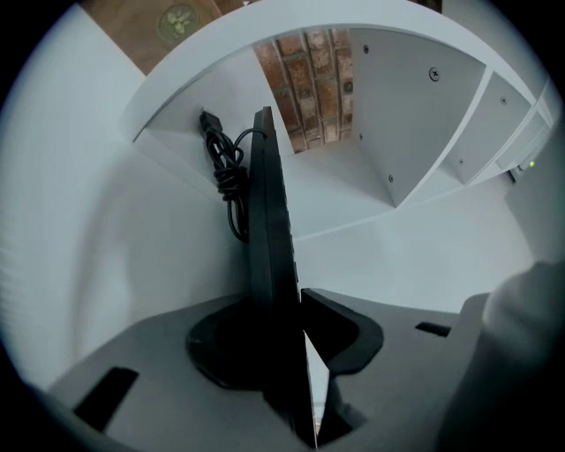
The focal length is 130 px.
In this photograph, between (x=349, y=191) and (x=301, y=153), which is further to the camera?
(x=301, y=153)

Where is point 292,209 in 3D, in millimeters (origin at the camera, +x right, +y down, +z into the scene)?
(20, -33, 282)

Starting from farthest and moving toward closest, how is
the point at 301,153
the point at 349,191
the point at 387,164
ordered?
the point at 301,153 → the point at 349,191 → the point at 387,164

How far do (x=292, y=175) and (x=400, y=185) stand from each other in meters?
0.228

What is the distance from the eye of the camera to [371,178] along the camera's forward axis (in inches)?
9.74

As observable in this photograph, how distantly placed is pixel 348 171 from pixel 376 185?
69mm

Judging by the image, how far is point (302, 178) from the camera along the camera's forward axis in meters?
0.301

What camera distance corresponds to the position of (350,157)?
0.279 m

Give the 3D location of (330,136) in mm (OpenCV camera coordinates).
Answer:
(155, -292, 377)

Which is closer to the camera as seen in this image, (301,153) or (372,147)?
(372,147)

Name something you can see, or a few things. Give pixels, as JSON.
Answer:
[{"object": "keyboard", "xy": [266, 222]}]

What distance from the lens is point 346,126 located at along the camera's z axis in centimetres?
34.4

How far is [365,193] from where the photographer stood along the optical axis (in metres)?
0.243

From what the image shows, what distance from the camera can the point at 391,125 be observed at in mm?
145

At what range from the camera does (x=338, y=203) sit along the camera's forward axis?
25.5 centimetres

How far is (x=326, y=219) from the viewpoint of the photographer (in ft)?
0.831

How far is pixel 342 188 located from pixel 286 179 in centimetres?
13.1

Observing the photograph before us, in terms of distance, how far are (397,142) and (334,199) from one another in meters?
0.154
